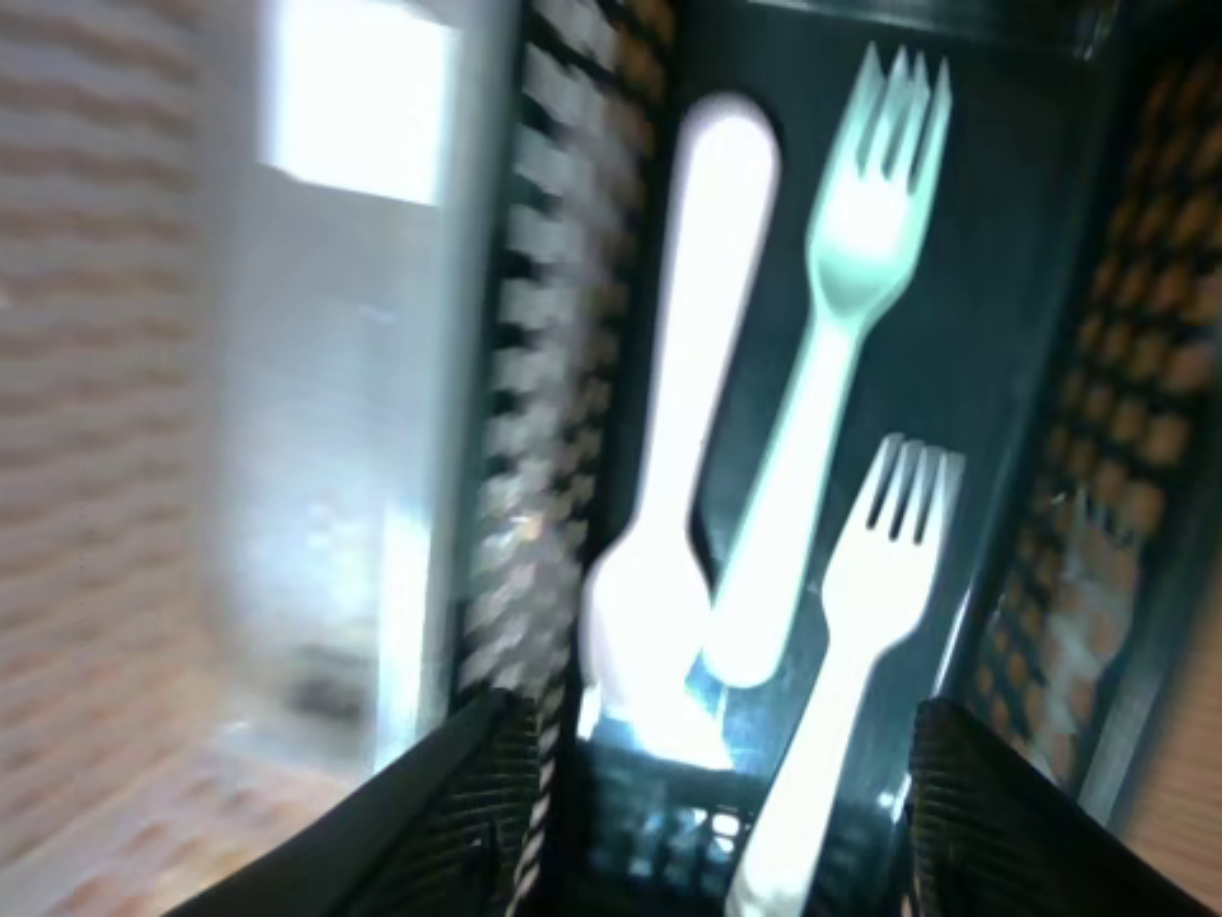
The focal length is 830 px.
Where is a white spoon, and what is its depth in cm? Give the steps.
Location: (642, 587)
Opposite edges: (628, 715), (728, 94)
Apparent span = √((728 − 628)² + (715 − 94)²) = 629 px
Actual span ≈ 16.5 cm
Distance from the camera = focal length × actual span / apparent span = 830 × 16.5 / 629 = 21.8 cm
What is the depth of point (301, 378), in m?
0.24
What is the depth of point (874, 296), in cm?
19.7
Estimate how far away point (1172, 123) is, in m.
0.16
